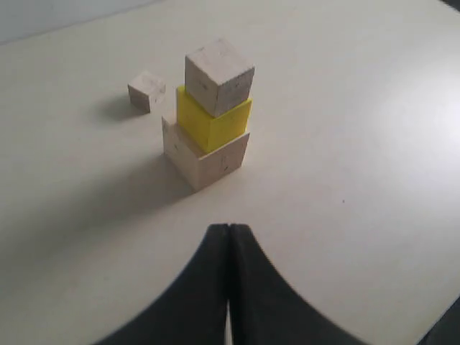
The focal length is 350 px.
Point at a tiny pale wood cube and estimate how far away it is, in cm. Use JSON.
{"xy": [147, 88], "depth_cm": 51.7}
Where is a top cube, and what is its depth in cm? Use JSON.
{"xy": [219, 75], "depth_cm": 33.0}
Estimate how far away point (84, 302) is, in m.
0.376
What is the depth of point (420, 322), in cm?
40.0
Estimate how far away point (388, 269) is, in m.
0.432
